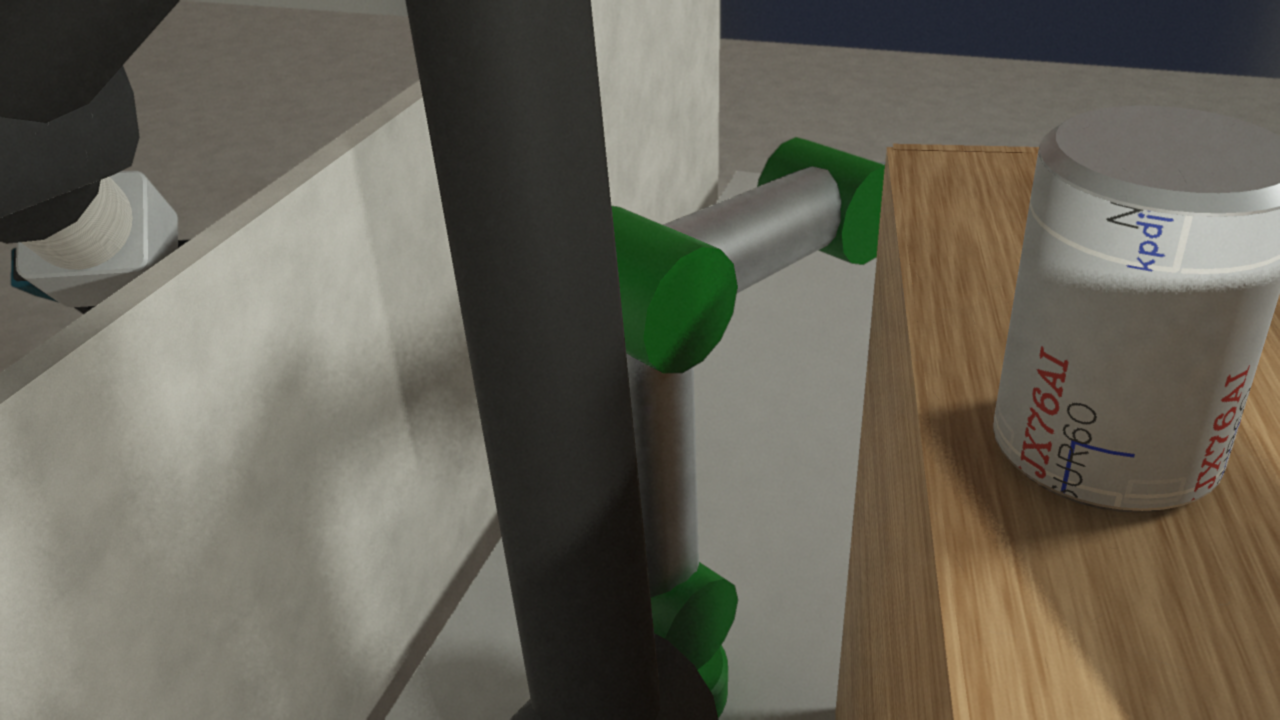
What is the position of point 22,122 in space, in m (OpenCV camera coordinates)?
(-0.253, -0.097, 0.474)

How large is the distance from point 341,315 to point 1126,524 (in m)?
0.560

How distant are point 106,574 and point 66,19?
29.6 centimetres

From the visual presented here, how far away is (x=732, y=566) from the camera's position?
1000mm

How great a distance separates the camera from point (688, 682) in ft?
2.311

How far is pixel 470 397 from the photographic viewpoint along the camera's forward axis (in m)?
1.008

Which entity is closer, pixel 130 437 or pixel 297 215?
pixel 130 437

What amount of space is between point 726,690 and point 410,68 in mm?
4292

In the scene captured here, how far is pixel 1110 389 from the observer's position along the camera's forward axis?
1.125ft

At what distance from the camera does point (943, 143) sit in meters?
3.940

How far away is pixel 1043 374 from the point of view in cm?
35.8

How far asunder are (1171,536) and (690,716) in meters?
0.399

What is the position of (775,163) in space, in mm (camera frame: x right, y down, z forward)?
(104, -150, 885)

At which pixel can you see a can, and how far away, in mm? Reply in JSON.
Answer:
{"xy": [1140, 304], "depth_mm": 326}

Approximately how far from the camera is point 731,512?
1060 millimetres

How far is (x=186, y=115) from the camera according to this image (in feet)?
14.380

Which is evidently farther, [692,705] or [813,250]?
[813,250]

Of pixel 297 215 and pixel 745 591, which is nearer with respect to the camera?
pixel 297 215
